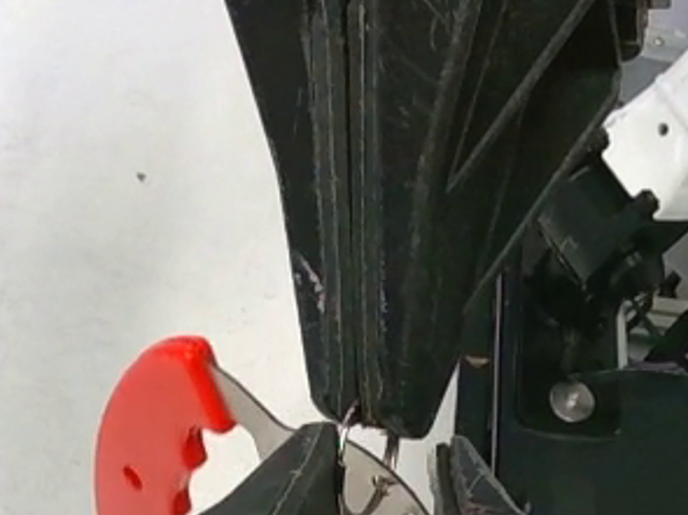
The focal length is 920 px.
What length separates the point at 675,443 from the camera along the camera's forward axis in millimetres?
583

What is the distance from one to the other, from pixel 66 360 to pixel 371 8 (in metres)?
0.495

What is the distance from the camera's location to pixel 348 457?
143mm

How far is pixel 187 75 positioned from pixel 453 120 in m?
0.610

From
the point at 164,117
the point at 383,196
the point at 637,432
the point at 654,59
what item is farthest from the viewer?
the point at 654,59

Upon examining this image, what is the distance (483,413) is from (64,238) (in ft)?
0.981

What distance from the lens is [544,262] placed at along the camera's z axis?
0.612 metres

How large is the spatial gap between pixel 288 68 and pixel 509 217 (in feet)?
0.137

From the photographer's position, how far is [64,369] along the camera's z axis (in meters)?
0.572

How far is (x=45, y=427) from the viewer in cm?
55.0

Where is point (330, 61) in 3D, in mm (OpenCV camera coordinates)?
(-2, -26, 127)

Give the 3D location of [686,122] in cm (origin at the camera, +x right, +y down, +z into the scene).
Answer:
(17.7, -7.0, 46.8)

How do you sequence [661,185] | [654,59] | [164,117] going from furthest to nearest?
1. [654,59]
2. [164,117]
3. [661,185]

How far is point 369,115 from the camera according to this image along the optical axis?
0.415ft

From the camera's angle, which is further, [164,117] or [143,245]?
[164,117]

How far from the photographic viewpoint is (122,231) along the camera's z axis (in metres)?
0.631

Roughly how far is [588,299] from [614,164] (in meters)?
0.112

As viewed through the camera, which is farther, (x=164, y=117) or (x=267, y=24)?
(x=164, y=117)

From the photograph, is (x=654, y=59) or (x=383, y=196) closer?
(x=383, y=196)

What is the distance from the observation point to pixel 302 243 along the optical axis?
5.43 inches

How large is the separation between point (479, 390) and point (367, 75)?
49.2cm

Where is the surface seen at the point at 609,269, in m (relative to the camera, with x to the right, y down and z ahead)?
(0.155, 0.007, 0.528)

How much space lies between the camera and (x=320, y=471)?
123 mm
